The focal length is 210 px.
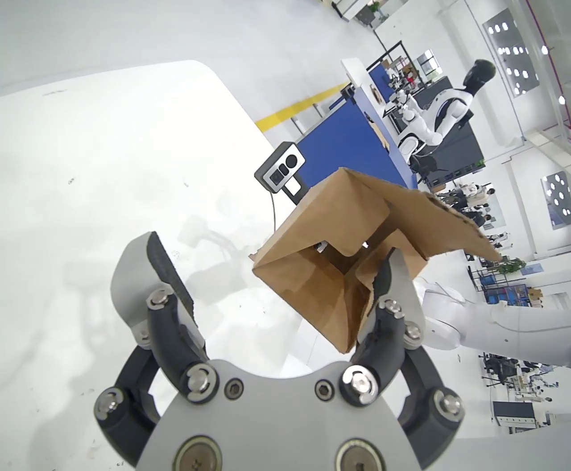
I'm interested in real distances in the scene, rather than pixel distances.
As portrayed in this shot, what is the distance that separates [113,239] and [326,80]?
12.704 ft

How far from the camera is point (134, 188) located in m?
0.324

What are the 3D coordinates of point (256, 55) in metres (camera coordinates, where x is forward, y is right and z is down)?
(2.068, -0.215, -1.871)

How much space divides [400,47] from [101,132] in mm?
4676

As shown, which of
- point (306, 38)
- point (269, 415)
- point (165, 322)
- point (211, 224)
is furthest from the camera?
point (306, 38)

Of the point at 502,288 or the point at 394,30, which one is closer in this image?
the point at 394,30

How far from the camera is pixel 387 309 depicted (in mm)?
84

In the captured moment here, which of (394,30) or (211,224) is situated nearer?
(211,224)

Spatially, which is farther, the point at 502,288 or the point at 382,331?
the point at 502,288

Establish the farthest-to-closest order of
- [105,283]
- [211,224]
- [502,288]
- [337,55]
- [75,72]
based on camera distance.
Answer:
[502,288]
[337,55]
[75,72]
[211,224]
[105,283]

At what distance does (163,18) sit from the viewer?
4.578 ft

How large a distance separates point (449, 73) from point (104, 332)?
24.517 feet

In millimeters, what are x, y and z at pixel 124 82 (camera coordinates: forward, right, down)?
(358, -275, -283)

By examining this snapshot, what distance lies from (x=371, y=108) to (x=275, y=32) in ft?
8.151

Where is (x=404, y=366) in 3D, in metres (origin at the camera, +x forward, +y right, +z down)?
(0.079, 0.049, 0.048)

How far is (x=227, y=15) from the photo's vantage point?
6.383ft

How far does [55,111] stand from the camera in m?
0.278

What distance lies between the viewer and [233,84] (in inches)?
66.62

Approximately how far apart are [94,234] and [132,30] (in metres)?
1.727

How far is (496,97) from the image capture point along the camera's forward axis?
4.342 metres

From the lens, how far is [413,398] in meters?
0.071

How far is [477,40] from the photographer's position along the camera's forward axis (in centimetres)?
414.9

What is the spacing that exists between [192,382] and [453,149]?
223.17 inches
